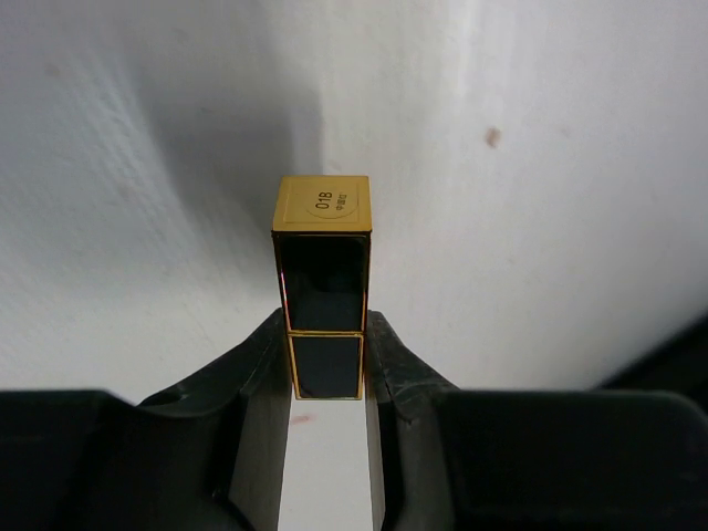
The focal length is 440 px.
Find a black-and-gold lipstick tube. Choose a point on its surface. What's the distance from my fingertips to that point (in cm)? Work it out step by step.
Where the fingertips would meet: pixel (330, 318), depth ≈ 14.9 cm
Black-and-gold lipstick tube: pixel (323, 210), depth ≈ 10.3 cm
Forward = object depth − fingertip depth = 10.3 − 14.9 = -4.6 cm
Right of the fingertips ≈ 0.0 cm
Down from the fingertips ≈ -3.1 cm
Distance = √(forward² + right² + down²) = √((-4.6)² + 0.0² + (-3.1)²) = 5.5 cm
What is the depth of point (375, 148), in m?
0.14
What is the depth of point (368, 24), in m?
0.11
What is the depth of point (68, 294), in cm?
14.3
